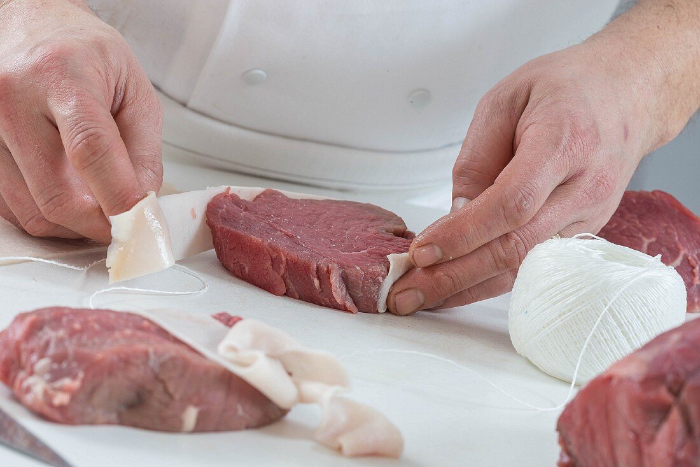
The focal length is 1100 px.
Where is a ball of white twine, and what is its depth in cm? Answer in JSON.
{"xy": [590, 304], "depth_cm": 48.8}
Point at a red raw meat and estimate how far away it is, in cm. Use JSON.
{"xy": [307, 246], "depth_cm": 58.2}
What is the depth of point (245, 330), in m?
0.43
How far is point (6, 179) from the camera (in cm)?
57.1
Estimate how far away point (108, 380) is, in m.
0.40
